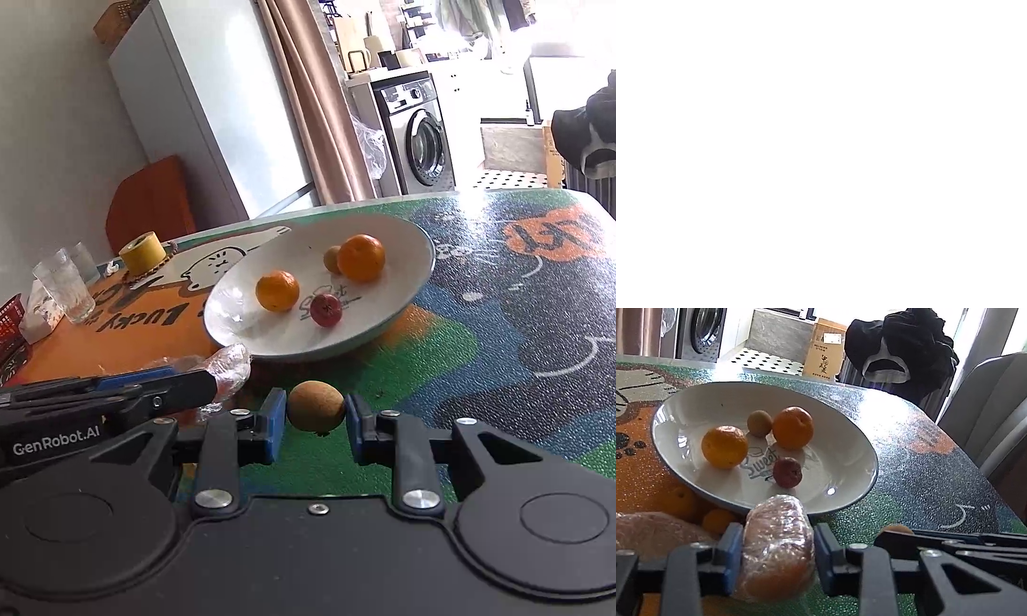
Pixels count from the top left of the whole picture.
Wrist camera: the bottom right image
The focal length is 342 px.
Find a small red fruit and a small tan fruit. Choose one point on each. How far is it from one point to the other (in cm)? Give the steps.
Small red fruit: pixel (786, 471), depth ≈ 28.5 cm
Small tan fruit: pixel (759, 423), depth ≈ 34.4 cm
Gap in the image plane ≈ 5.2 cm
Depth gap = 34.4 - 28.5 = 5.9 cm
Total distance = √(gap in the image plane² + depth gap²) = √(5.2² + 5.9²) = 7.9 cm
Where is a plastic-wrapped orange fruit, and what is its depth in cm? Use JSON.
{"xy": [778, 548], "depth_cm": 12.7}
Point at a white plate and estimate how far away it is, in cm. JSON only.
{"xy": [843, 437], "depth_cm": 34.5}
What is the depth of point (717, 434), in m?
0.281
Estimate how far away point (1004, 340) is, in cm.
104.1
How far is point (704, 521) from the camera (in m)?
0.232
